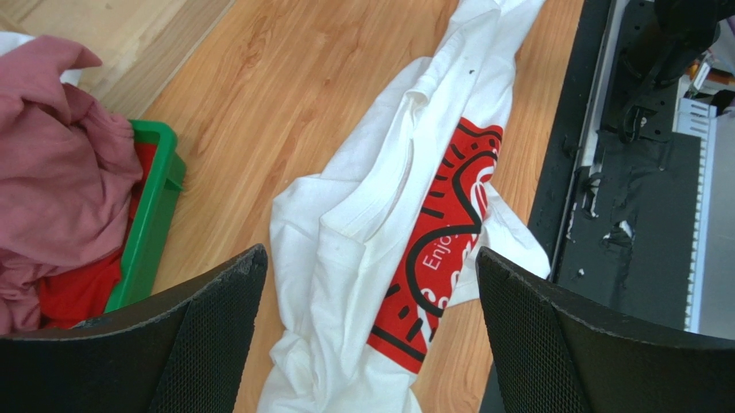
Q1. Please tell me the depth of the point at x=169, y=187 as seen from the camera. Tell me briefly.
A1. About 36.7 cm from the camera.

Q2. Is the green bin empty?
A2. No, there's cloth in it.

Q3. Camera-to-shirt at x=363, y=215 range? Tell me briefly.
A3. 31.9 cm or so.

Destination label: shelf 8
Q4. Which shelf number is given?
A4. Shelf 8

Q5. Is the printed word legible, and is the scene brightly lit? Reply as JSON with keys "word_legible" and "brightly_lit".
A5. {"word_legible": true, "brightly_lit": true}

Q6. is the point at x=267, y=347 closer than 70 cm to the camera
A6. yes

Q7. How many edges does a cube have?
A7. 12 edges

Q8. Taking depth into account, what's the distance between the point at x=169, y=187 and the shirt at x=363, y=215? Tell me briefly.
A8. Close to 20.1 cm.

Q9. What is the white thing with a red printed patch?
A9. It is a crumpled white piece of fabric, likely a shirt, with a red graphic on it.

